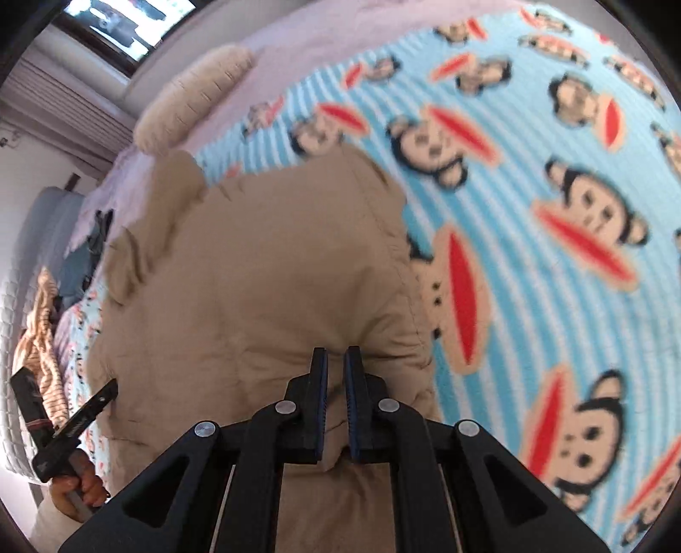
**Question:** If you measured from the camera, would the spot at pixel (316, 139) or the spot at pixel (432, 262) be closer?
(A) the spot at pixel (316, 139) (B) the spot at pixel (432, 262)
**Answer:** B

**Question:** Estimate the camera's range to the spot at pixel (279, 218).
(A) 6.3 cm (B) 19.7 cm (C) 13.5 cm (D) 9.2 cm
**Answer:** C

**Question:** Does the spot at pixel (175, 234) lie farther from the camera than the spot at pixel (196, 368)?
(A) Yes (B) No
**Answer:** A

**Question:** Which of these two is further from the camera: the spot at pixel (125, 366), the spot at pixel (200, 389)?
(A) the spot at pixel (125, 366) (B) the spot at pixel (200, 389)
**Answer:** A

